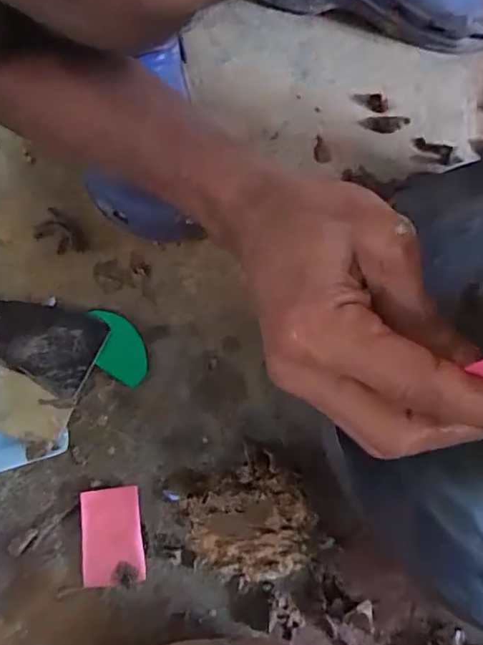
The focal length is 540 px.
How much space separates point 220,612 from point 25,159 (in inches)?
17.24

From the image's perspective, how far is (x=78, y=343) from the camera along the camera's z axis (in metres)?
0.456

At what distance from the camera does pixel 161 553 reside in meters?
0.416

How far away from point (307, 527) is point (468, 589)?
11.8 centimetres

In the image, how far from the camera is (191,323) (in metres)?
0.477

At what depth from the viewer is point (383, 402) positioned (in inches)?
8.57

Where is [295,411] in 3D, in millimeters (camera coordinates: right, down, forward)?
(43, 75, 456)

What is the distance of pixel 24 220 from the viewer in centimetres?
49.2

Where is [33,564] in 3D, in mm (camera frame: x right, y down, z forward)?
(-164, 190, 407)

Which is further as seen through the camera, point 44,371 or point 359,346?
point 44,371

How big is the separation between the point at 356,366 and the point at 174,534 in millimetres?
285

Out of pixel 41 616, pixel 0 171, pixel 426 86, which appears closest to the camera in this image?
pixel 41 616

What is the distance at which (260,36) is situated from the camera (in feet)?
1.923

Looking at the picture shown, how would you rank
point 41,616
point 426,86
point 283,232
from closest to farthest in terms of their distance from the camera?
point 283,232
point 41,616
point 426,86

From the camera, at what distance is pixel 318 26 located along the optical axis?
0.570 meters

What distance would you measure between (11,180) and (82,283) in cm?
13.2

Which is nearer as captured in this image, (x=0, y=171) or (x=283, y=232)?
(x=283, y=232)

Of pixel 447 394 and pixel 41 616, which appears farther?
pixel 41 616

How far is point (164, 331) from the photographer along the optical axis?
1.551 feet

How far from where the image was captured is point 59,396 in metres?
0.445

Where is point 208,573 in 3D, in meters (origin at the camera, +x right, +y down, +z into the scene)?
(-0.027, 0.195, 0.414)

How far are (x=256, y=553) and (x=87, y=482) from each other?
14.5cm

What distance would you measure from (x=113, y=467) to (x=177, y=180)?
0.260 meters
